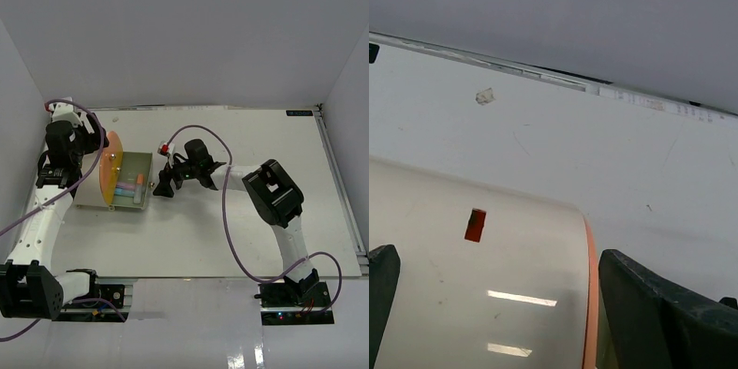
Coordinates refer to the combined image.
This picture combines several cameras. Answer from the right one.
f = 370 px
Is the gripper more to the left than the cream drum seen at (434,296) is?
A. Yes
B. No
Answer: B
